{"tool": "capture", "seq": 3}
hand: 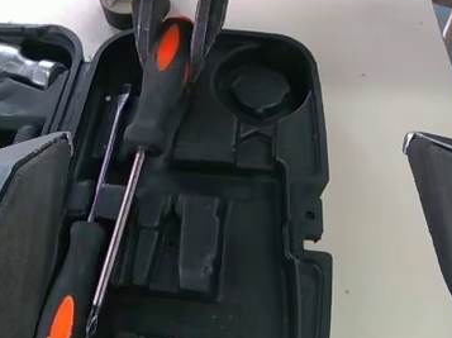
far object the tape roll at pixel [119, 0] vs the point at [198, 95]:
The tape roll at pixel [119, 0]
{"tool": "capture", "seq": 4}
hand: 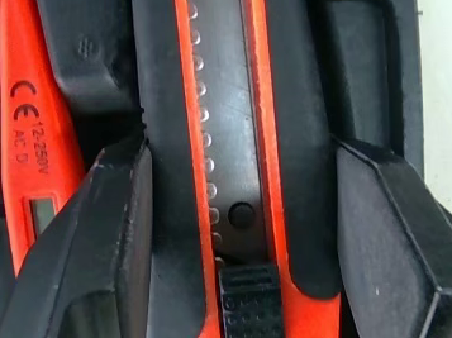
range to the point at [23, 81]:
4 inches
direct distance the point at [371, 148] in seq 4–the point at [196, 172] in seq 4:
1 inch
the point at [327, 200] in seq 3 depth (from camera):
11 inches
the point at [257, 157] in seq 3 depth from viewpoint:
11 inches
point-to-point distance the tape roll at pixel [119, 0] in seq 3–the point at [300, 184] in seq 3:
7 inches
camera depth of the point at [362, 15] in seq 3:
14 inches
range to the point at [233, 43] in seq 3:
12 inches
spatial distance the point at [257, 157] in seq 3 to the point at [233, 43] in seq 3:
3 inches
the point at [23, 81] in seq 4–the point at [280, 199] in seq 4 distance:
2 inches
